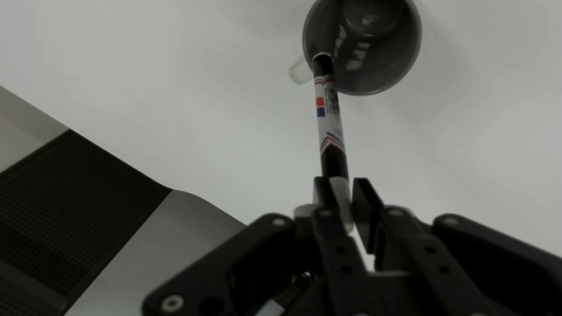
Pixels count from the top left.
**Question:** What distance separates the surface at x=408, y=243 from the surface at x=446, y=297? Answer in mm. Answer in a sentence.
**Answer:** The distance separating the surface at x=408, y=243 and the surface at x=446, y=297 is roughly 25 millimeters.

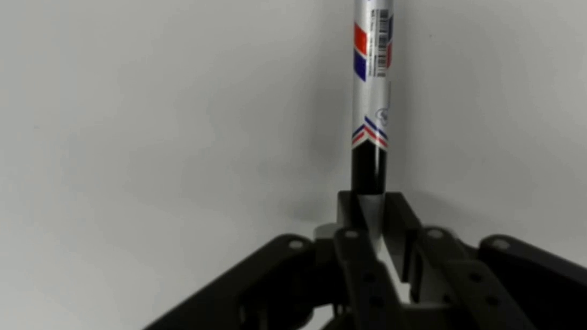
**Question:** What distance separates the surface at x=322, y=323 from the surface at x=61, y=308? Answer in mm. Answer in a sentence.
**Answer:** The distance separating the surface at x=322, y=323 and the surface at x=61, y=308 is roughly 155 millimeters.

